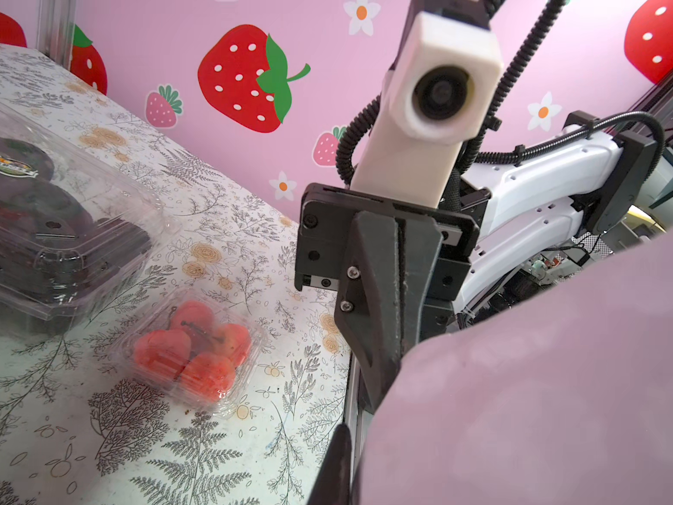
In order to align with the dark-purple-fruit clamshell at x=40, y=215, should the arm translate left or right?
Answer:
Left.
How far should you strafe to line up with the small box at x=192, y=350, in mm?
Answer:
144 mm left.
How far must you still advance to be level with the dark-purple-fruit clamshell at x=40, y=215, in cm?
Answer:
14.0 cm.
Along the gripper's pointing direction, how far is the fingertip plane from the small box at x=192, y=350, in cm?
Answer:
12.7 cm.
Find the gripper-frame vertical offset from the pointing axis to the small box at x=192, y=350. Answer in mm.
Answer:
80 mm down.
